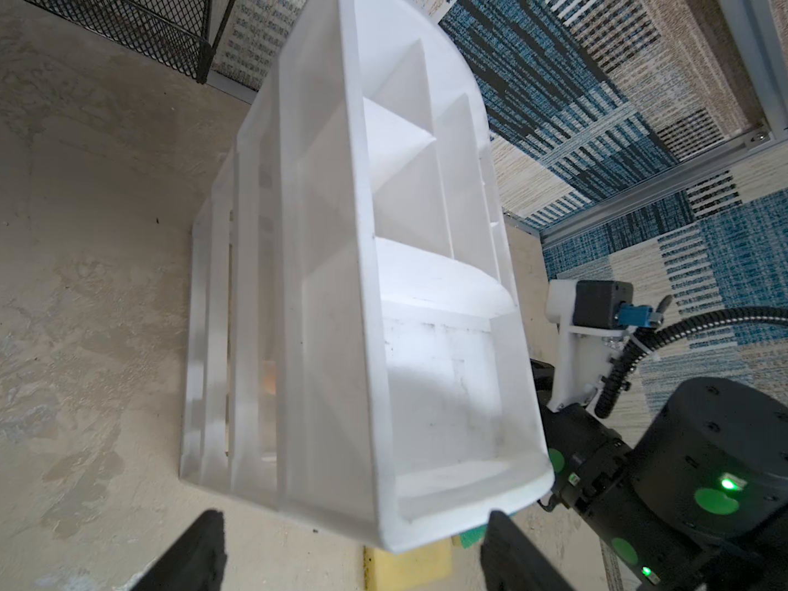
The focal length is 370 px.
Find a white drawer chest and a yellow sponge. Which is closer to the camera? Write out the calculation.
White drawer chest: at (419, 343), depth: about 20.6 cm
Yellow sponge: at (409, 569), depth: about 39.1 cm
Depths: 20.6 < 39.1
Closer: white drawer chest
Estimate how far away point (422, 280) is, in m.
0.178
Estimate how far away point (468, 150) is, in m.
0.234
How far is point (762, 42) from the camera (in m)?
0.429
